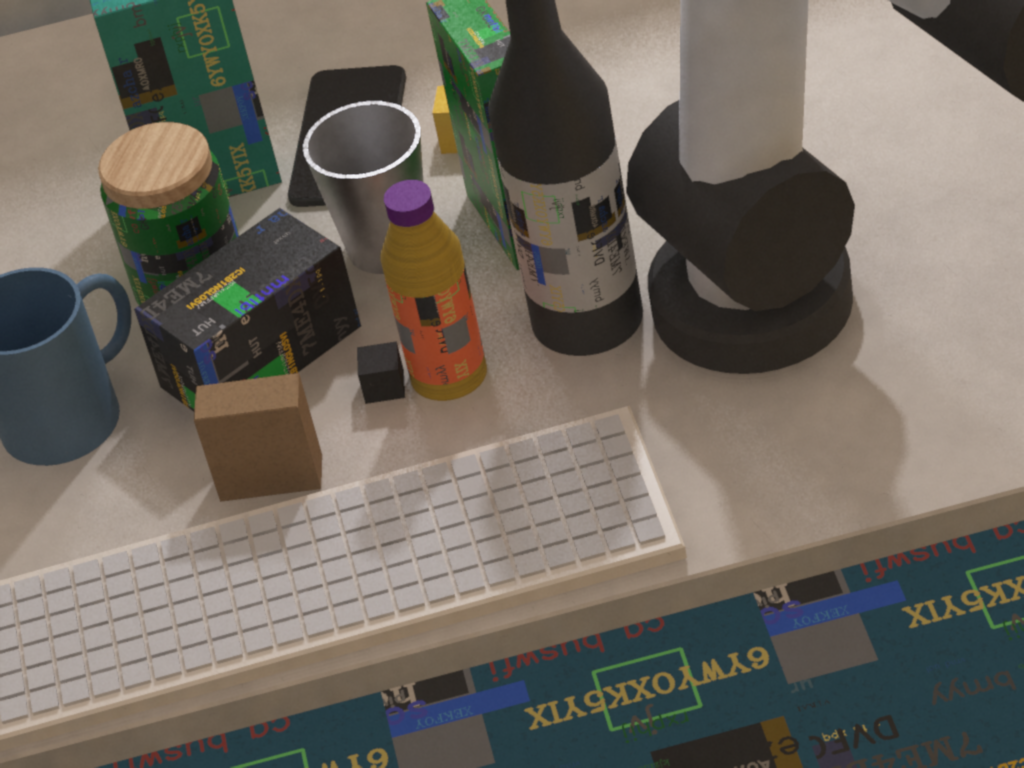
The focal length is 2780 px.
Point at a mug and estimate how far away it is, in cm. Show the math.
Pixel: (59, 371)
Edge pixels: (66, 275), (66, 462)
Span in pixels = 462 - 275 = 187 px
Actual span ≈ 12.4 cm
Distance = focal length × actual span / span in pixels = 2780 × 12.4 / 187 = 184.3 cm
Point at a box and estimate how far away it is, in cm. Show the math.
Pixel: (258, 437)
Edge pixels: (202, 445), (315, 430)
Span in pixels = √((315 - 202)² + (445 - 430)²) = 114 px
Actual span ≈ 7.2 cm
Distance = focal length × actual span / span in pixels = 2780 × 7.2 / 114 = 175.6 cm
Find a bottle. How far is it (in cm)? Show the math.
Pixel: (430, 296)
Edge pixels: (390, 299), (468, 280)
Span in pixels = √((468 - 390)² + (299 - 280)²) = 80 px
Actual span ≈ 5.2 cm
Distance = focal length × actual span / span in pixels = 2780 × 5.2 / 80 = 180.7 cm
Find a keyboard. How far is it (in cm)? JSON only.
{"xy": [329, 575], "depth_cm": 171.3}
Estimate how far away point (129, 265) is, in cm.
190.2
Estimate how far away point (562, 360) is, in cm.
184.2
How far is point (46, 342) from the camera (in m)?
1.776
